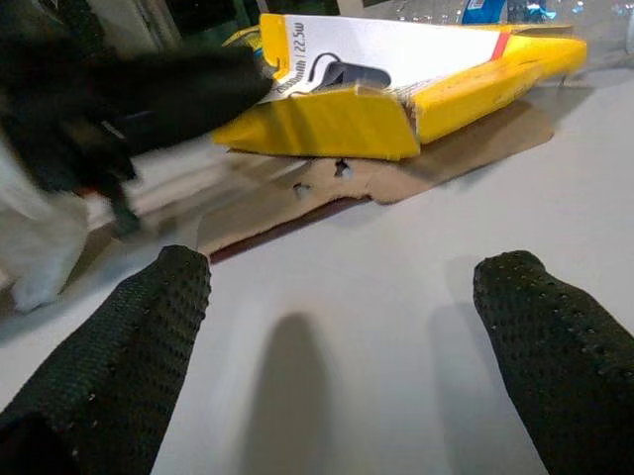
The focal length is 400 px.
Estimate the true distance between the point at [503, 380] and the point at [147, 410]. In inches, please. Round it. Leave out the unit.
3

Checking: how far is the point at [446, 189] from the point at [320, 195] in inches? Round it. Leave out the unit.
2

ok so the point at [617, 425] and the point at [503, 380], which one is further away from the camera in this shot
point at [503, 380]

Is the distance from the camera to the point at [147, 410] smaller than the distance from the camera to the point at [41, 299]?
Yes

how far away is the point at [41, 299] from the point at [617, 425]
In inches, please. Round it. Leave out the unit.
7

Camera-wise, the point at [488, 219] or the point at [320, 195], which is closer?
point at [488, 219]

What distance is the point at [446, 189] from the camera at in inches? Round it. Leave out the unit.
6

